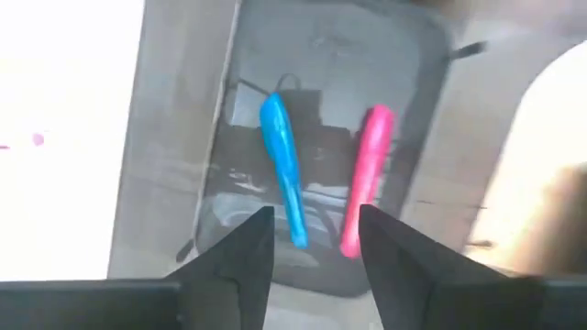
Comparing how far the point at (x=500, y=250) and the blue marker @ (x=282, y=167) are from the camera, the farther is the point at (x=500, y=250).
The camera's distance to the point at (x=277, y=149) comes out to 16.0 cm.
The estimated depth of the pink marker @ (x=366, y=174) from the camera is 16.9 cm.
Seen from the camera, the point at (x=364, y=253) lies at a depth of 10.0 cm.
